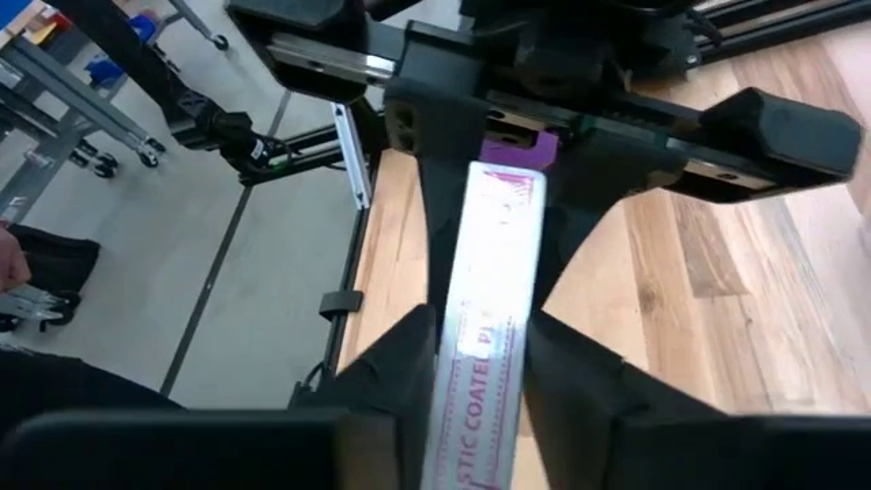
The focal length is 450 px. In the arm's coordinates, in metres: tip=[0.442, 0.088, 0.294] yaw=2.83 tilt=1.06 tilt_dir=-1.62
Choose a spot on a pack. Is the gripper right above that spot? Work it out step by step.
Pack: pixel (483, 287)
Going straight down, the gripper lands at: (479, 323)
Gap right in the picture ≈ 0.004 m
Gap up in the picture ≈ 0.002 m
Picture right, in the arm's axes = (cos(yaw), sin(yaw)) = (cos(2.83), sin(2.83)) = (-0.952, 0.307)
Picture up, in the arm's axes = (-sin(yaw), cos(yaw)) = (-0.307, -0.952)
Move = gap right × picture right + gap up × picture up = 0.004 × (-0.952, 0.307) + 0.002 × (-0.307, -0.952) = (-0.004, -0.001) m
New position = tip + move = (0.442, 0.088) + (-0.004, -0.001) = (0.438, 0.087) m
Length of the move = √((-0.004)² + (-0.001)²) = 0.004 m
Lined up (within 0.02 m)? 0.004 < 0.02, so yes
